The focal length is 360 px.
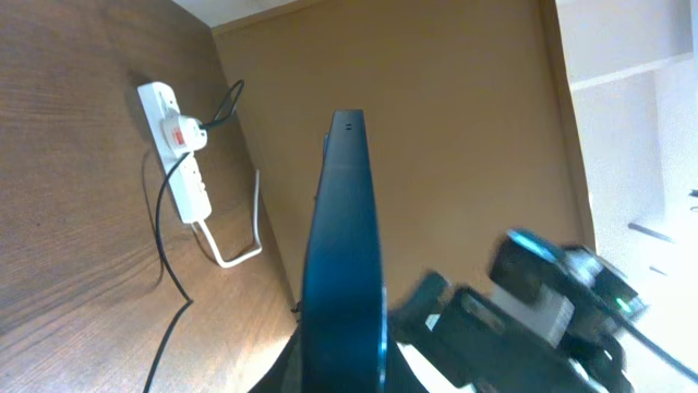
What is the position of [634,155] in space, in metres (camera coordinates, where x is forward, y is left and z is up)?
(2.026, -1.647, 0.240)

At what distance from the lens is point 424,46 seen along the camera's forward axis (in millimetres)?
827

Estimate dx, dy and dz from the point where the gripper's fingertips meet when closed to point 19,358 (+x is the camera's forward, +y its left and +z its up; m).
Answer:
(0.162, 0.241, -0.084)

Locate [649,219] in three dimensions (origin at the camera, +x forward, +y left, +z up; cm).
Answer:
(208.6, -178.7, -13.6)

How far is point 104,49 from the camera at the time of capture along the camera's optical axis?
1.436 feet

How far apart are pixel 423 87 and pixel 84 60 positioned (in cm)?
66.0

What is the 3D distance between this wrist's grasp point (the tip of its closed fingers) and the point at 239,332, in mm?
584

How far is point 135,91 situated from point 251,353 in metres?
0.47

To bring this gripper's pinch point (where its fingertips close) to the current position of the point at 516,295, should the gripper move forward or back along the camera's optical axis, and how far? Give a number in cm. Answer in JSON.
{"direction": "forward", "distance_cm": 15.3}

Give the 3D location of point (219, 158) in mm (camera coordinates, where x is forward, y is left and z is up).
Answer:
(715, 263, 77)

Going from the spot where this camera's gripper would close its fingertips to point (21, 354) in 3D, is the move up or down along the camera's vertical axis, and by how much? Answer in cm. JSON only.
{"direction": "down", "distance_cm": 8.2}

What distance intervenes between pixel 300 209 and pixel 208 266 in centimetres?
39.1

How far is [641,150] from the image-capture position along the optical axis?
2017 mm

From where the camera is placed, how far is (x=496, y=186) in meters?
0.86

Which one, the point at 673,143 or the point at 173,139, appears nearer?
the point at 173,139

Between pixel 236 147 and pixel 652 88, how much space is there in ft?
7.58

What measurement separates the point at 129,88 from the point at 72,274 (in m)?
0.27

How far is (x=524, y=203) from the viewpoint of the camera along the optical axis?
0.86m

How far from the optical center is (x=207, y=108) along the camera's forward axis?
2.353 ft

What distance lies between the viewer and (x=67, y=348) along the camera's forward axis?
295 millimetres

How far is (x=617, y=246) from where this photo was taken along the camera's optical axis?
2130 millimetres

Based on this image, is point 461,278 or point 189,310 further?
point 461,278

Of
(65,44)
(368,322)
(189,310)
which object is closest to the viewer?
(368,322)

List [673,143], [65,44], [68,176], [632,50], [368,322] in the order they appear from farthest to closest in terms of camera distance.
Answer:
1. [673,143]
2. [632,50]
3. [65,44]
4. [68,176]
5. [368,322]

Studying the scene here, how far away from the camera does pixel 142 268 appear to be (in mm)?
408

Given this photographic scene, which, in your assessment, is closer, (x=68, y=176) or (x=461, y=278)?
(x=68, y=176)

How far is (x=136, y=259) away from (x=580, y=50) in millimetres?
2224
